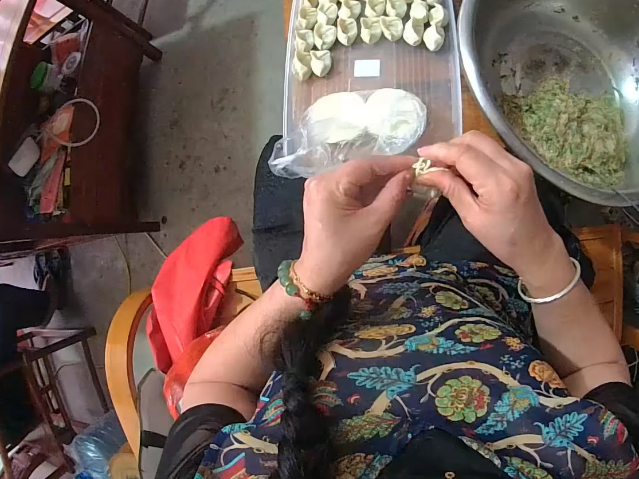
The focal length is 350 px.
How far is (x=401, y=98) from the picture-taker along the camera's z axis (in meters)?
0.429

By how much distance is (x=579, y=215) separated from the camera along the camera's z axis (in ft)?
2.981

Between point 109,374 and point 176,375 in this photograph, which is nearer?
point 176,375

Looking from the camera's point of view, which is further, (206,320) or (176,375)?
(206,320)

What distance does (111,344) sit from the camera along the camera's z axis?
58.5 centimetres

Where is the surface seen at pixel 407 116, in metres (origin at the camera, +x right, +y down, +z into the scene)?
(0.103, -0.152, 0.405)

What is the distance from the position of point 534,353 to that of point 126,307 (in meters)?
0.701

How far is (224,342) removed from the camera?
344 mm

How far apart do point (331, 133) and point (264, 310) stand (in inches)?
10.61

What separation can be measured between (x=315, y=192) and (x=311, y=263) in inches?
2.25

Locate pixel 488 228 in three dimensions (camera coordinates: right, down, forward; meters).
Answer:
(0.129, -0.010, 0.250)

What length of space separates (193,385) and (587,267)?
26.30 inches

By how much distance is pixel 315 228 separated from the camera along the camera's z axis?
27.3 cm

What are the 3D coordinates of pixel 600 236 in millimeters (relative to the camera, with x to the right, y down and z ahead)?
(570, -15, 556)

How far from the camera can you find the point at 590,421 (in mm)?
167

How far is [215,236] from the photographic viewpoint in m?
0.769

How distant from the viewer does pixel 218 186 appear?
113.4 cm

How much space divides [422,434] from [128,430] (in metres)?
0.644

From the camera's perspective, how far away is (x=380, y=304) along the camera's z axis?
0.351 m

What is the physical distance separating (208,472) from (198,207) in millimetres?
1063
